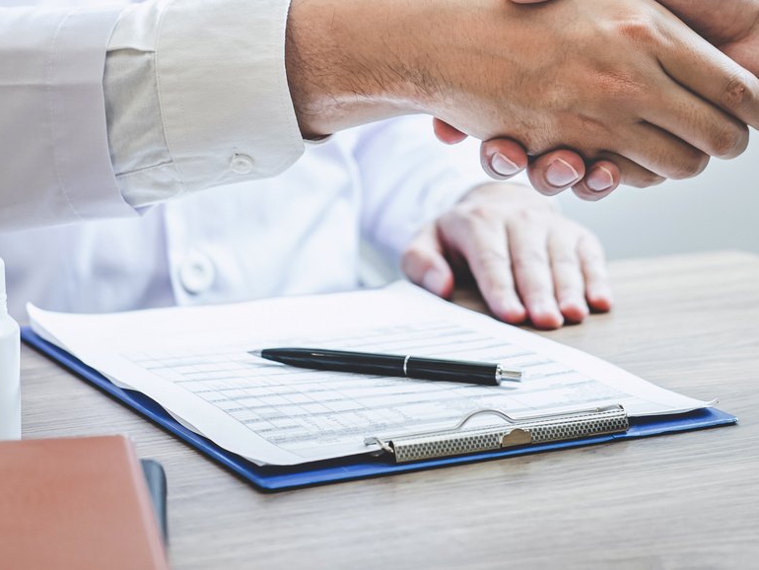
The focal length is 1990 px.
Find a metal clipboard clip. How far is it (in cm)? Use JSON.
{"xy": [503, 434], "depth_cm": 89.0}
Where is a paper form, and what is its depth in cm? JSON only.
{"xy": [337, 397], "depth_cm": 94.7}
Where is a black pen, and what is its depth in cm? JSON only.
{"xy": [393, 366], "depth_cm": 98.4}
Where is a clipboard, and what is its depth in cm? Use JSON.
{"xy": [390, 443], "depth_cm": 87.5}
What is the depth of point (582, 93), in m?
1.07
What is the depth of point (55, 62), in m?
1.03
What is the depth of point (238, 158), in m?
1.05
